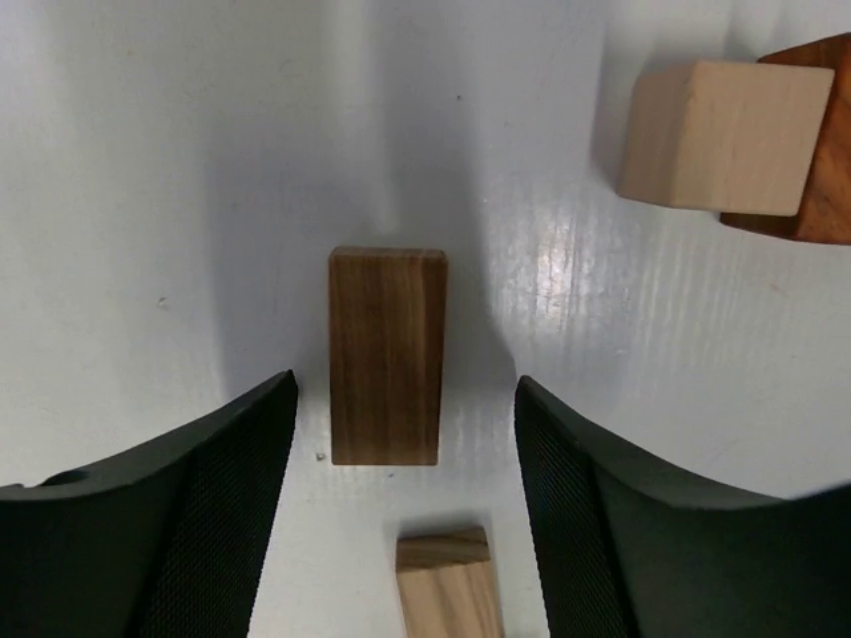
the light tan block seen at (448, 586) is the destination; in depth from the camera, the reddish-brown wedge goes farther
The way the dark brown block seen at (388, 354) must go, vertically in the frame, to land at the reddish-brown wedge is up.
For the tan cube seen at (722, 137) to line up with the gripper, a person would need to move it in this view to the left.
